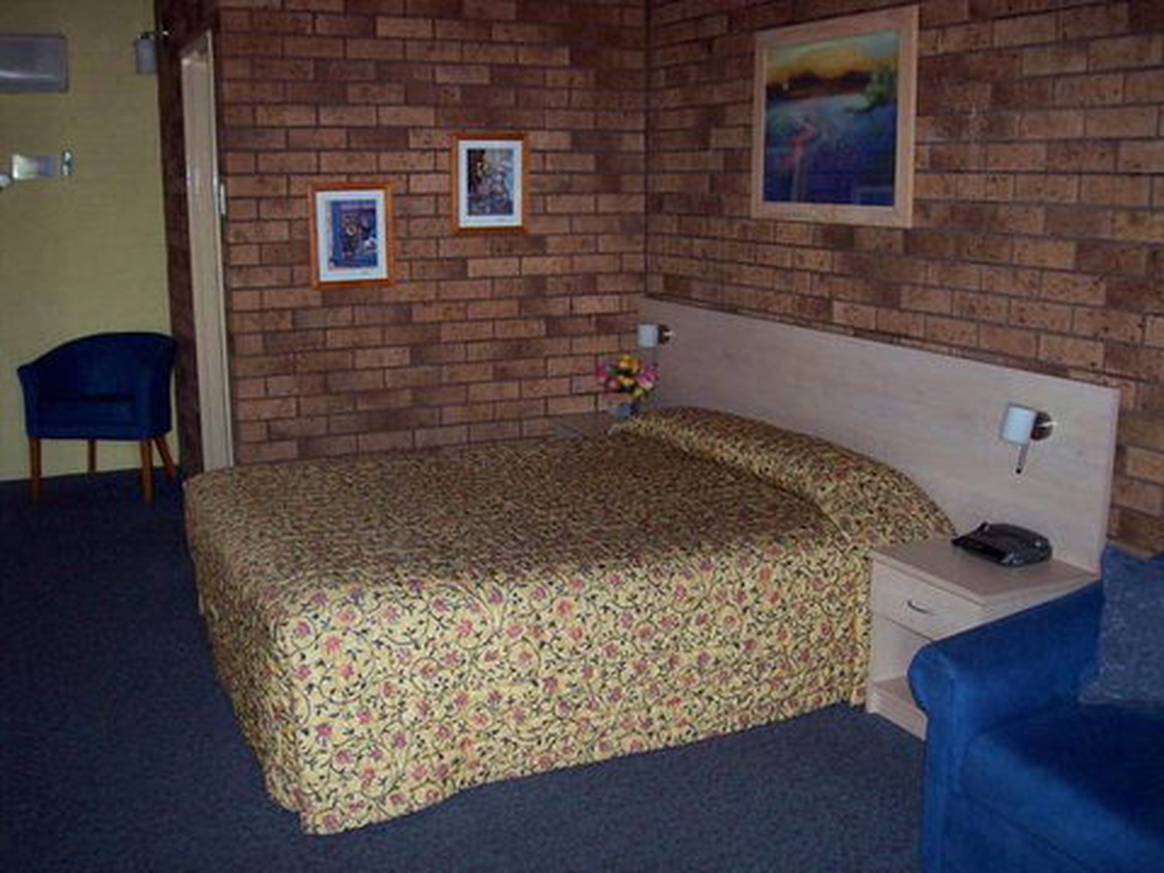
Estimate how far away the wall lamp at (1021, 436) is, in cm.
335.8
